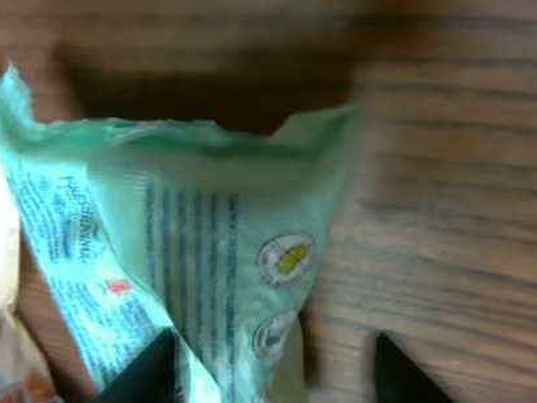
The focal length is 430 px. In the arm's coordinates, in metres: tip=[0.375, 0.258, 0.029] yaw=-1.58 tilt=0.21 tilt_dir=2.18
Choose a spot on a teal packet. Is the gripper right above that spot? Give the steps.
Teal packet: pixel (175, 210)
Where the gripper would land: (286, 351)
Error right in the image: about -0.019 m
Error up in the image: about 0.038 m
Image right, in the arm's axes = (cos(yaw), sin(yaw)) = (cos(-1.58), sin(-1.58)) = (-0.009, -1.000)
Image up, in the arm's axes = (-sin(yaw), cos(yaw)) = (1.000, -0.009)
Move = error right * image right + error up * image up = -0.019 * (-0.009, -1.000) + 0.038 * (1.000, -0.009) = (0.038, 0.019) m
New position = tip + move = (0.375, 0.258) + (0.038, 0.019) = (0.413, 0.277) m
Distance to move = sqrt(0.038^2 + 0.019^2) = 0.042 m
Lined up (within 0.02 m)? 0.042 >= 0.02, so no
